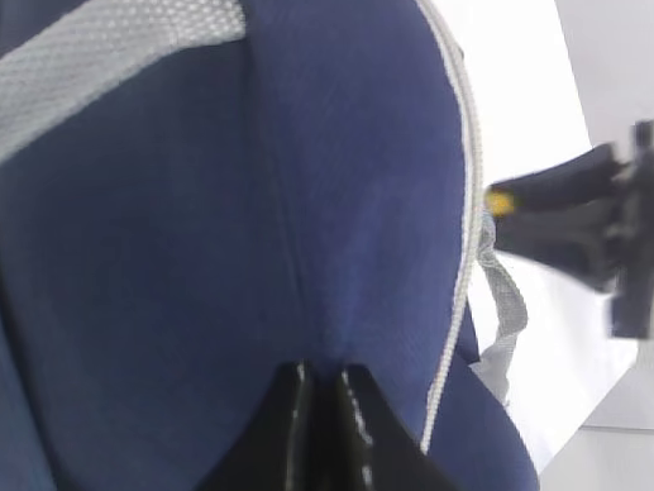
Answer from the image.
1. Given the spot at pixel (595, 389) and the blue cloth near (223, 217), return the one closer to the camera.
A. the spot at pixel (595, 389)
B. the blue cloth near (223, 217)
B
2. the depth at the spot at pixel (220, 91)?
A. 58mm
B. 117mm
B
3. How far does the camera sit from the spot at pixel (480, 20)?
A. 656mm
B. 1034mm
A
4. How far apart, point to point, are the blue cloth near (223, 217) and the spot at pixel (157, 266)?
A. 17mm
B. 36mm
A
